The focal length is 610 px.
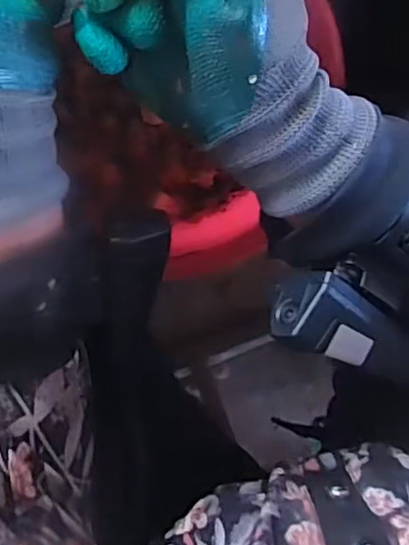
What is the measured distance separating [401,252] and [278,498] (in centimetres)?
12.9

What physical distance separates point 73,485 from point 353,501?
4.84 inches

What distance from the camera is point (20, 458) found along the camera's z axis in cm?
25.9

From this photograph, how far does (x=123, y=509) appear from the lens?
332 mm

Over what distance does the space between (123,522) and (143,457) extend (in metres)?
0.031

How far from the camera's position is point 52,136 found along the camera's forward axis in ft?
0.786

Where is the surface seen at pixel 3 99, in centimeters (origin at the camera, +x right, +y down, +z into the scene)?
(-7.3, -6.4, 21.5)

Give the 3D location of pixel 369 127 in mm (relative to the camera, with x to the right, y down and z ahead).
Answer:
(66, -58, 232)

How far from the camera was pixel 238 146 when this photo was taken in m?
0.234

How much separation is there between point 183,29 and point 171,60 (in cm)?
1.4

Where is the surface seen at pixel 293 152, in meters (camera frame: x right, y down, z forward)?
(0.035, -0.048, 0.230)

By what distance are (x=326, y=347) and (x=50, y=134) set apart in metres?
0.140

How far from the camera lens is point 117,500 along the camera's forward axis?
328mm

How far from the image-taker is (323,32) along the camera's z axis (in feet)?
1.496

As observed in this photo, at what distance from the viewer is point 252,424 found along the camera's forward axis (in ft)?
2.674

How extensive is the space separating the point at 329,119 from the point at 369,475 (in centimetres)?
17.3

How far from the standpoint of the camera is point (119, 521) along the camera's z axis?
32.8 centimetres

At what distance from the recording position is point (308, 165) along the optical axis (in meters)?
0.233
